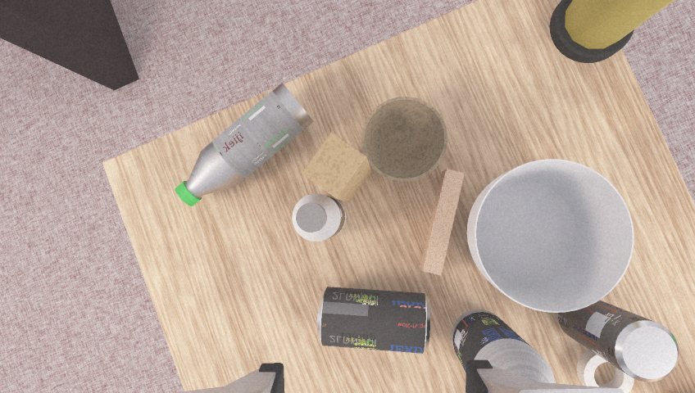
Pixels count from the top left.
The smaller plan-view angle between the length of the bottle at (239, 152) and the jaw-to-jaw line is 38 degrees.
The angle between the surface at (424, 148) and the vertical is 42 degrees.
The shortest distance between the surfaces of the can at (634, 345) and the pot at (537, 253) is 0.7 inches.
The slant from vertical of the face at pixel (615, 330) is 0 degrees.
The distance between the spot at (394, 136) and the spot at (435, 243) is 5.6 inches.
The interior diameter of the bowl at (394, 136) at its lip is 3.6 inches.
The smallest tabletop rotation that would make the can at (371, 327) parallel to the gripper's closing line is 4 degrees.
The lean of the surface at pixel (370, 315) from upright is 70 degrees.
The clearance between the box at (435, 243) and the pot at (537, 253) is 0.6 inches.
